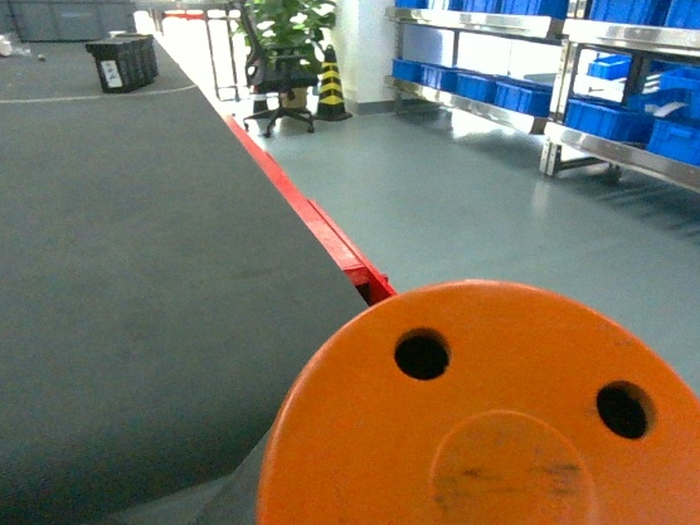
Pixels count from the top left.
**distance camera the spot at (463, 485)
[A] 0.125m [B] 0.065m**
B

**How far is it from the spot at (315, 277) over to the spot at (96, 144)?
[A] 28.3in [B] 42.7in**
A

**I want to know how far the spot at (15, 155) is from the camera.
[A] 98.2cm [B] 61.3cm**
A

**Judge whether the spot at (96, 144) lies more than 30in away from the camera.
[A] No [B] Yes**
B

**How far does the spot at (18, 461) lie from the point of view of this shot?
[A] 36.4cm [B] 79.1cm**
A

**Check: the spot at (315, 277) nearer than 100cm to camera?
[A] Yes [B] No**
A

